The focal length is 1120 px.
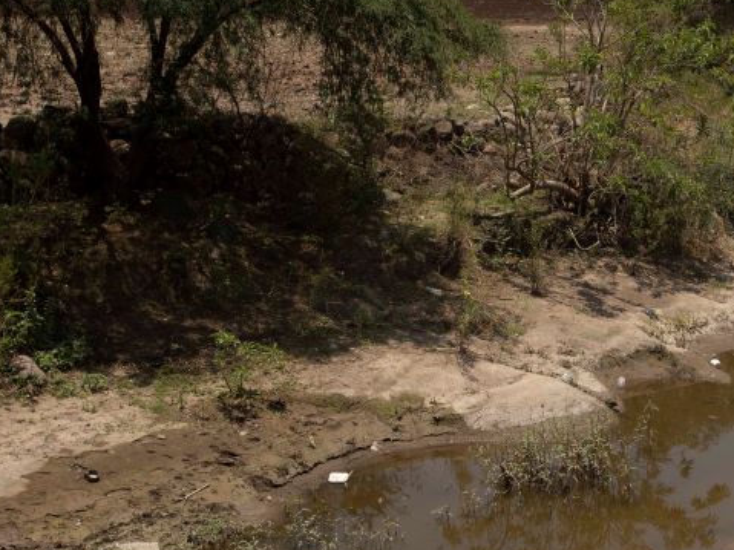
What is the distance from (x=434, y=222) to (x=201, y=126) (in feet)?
9.06

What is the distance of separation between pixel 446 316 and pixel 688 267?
3792mm

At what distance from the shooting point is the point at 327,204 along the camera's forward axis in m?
12.7

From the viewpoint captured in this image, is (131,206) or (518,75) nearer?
(131,206)

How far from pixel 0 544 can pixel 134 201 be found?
5.04m

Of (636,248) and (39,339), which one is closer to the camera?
(39,339)

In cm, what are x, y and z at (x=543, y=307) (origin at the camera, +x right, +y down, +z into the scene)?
(189, 34, 1196)

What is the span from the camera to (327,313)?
11.2 metres

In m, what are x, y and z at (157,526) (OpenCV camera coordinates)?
(-1.41, 1.72, 7.84)

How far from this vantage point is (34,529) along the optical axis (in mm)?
7638

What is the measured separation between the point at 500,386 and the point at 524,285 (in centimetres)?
255

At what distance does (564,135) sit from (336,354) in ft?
16.1

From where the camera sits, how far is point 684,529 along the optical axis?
26.9ft

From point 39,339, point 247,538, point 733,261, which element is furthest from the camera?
point 733,261

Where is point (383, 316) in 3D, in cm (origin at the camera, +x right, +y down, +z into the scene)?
(18, 42, 1130)

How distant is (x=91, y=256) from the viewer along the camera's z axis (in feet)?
35.4

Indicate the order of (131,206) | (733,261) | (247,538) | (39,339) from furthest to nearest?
1. (733,261)
2. (131,206)
3. (39,339)
4. (247,538)

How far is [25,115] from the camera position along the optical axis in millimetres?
12183

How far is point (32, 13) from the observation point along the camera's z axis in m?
10.7

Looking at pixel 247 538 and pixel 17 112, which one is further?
pixel 17 112

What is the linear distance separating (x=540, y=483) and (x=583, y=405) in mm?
1503

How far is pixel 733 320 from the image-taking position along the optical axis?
1235 centimetres

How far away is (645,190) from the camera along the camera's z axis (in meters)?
13.5
